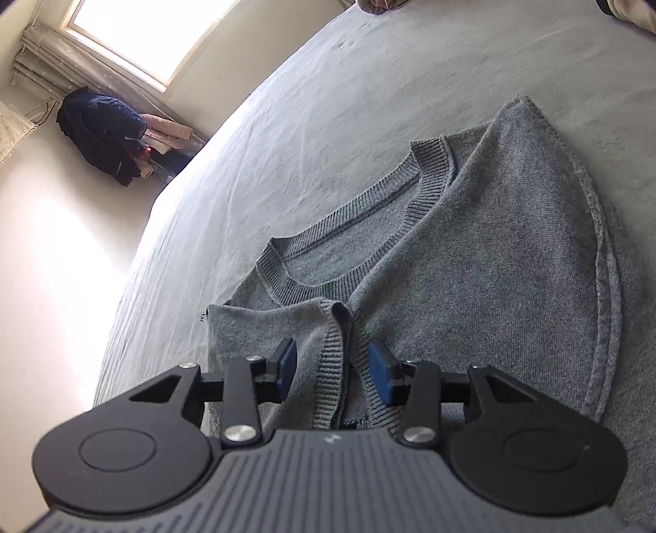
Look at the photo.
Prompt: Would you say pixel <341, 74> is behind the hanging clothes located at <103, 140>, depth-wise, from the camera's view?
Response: No

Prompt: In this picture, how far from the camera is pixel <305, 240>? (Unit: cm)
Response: 21.6

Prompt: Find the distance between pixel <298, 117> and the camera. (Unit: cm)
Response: 43.1

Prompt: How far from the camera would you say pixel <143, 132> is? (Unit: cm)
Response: 172.3

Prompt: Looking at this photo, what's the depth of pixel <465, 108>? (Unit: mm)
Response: 184

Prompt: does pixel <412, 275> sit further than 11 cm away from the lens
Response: Yes

